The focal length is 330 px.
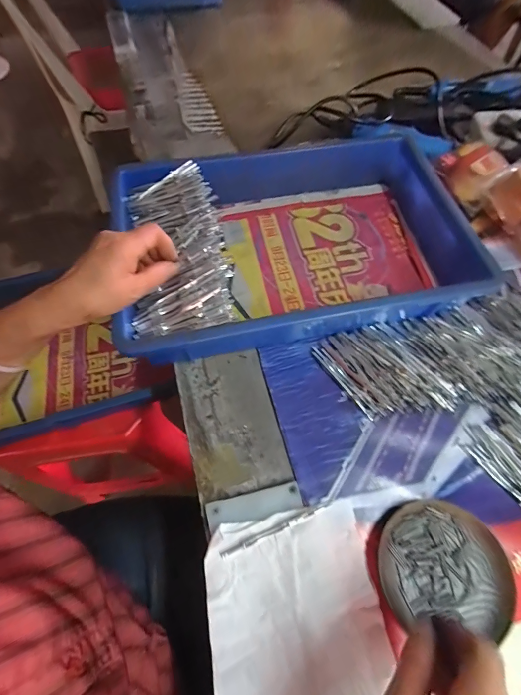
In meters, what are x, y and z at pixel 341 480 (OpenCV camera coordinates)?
(0.084, 0.139, 0.341)

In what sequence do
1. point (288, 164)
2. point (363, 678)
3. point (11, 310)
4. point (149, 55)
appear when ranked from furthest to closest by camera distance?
point (149, 55) > point (288, 164) > point (11, 310) > point (363, 678)

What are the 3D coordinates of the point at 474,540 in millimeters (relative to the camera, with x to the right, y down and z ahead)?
(203, 184, 312)

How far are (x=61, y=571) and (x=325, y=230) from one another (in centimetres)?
50.5

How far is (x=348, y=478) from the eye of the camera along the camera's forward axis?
0.342m

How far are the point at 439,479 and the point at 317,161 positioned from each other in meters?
0.463

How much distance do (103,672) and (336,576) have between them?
0.200 m

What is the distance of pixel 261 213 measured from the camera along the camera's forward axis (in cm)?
51.5

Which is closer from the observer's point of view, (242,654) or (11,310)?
(242,654)

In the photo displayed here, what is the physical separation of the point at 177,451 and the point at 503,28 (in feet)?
6.007

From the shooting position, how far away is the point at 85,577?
0.290 metres

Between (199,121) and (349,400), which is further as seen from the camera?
(199,121)

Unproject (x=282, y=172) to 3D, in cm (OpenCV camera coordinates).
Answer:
(3.3, -26.9, 50.3)

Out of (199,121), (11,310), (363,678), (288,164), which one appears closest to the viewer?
(363,678)

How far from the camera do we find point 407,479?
0.342 m

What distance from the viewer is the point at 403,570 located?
0.303 meters

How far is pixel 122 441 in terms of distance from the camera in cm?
56.2

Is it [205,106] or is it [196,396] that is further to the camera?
[205,106]

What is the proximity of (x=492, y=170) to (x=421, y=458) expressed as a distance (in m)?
0.444

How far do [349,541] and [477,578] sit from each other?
0.388ft

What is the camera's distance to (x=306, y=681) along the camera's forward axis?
0.868ft

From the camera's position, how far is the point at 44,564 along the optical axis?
0.271 m

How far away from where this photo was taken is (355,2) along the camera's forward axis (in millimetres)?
903
